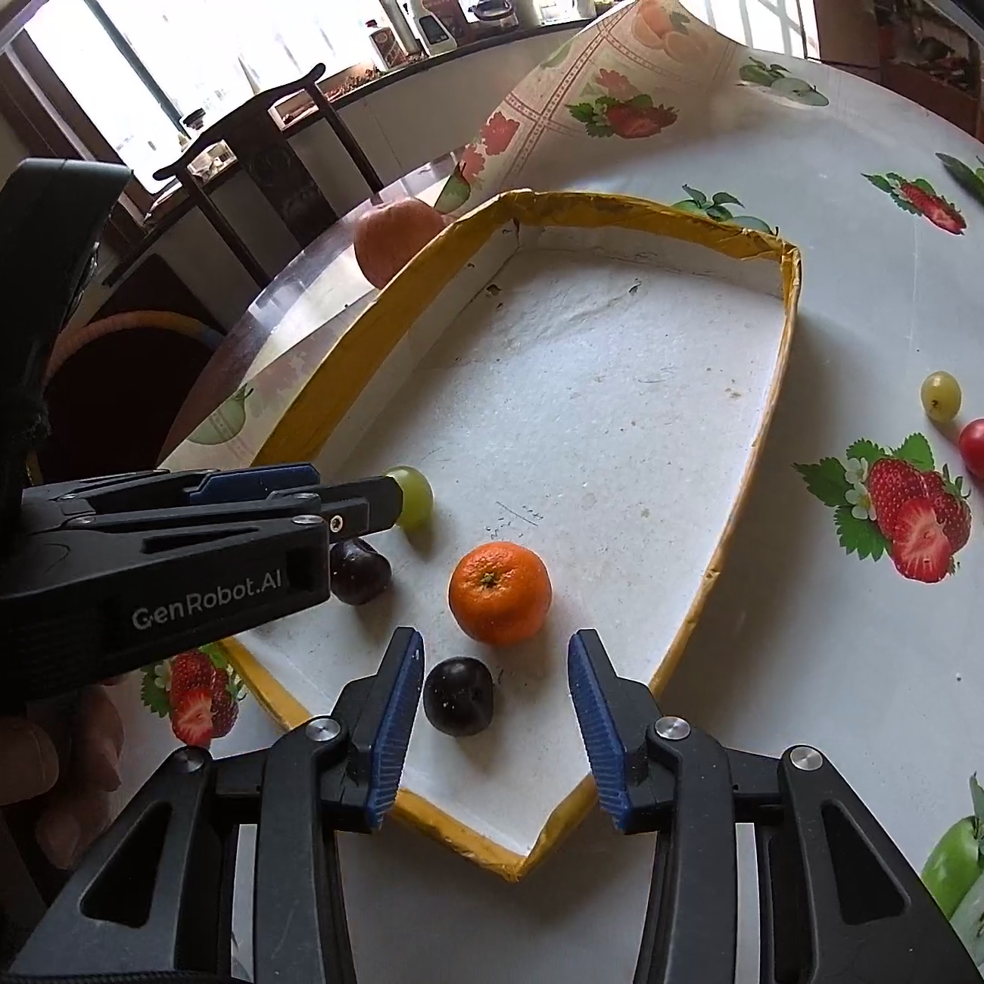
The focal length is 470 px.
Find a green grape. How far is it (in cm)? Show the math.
Pixel: (415, 496)
Edges: (404, 466), (420, 529)
Size in the image = √((420 − 404)² + (529 − 466)²) = 65 px
Actual size ≈ 2.7 cm
Depth = focal length × actual size / size in the image = 470 × 2.7 / 65 = 19.5 cm
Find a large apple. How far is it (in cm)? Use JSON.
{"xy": [397, 238], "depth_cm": 26.7}
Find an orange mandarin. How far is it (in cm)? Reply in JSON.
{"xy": [499, 580], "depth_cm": 15.1}
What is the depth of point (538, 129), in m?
0.289
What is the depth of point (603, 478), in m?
0.188
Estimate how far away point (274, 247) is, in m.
0.904
